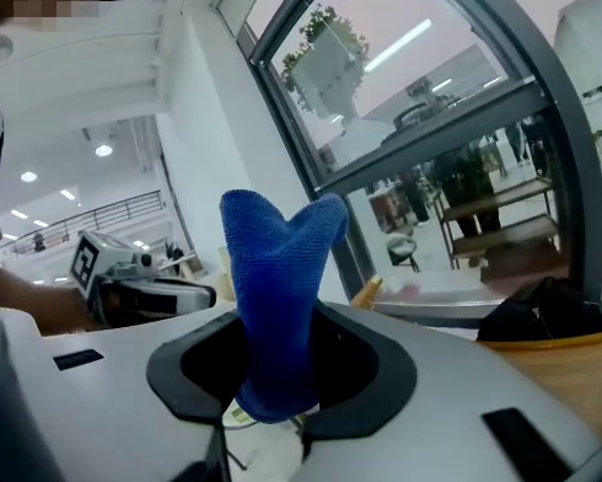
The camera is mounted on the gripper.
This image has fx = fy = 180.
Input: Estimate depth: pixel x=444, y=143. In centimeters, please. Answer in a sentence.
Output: The range from the camera to pixel x=444, y=143 is 41.8 cm.
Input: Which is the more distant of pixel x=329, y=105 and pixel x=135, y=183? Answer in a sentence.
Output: Of pixel x=329, y=105 and pixel x=135, y=183, the more remote from the camera is pixel x=135, y=183.
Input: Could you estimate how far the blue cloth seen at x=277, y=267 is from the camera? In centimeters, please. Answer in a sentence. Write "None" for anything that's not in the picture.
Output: The distance between the lens and the blue cloth seen at x=277, y=267 is 5.8 cm.
